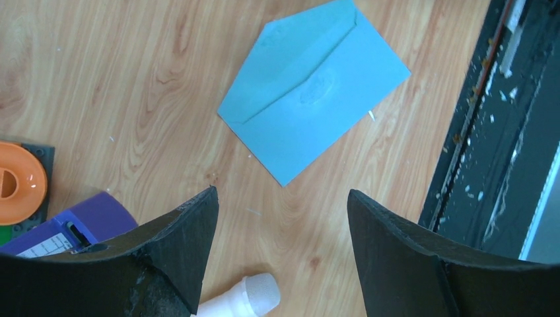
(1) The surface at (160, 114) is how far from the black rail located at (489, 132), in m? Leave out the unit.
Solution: 0.427
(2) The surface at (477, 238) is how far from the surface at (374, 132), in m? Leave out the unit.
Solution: 0.199
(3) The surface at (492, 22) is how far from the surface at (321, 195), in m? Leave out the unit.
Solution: 0.319
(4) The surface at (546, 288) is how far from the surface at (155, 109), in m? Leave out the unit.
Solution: 0.383
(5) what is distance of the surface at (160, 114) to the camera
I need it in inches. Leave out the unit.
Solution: 14.1
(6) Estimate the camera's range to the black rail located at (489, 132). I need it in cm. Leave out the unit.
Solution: 37.4
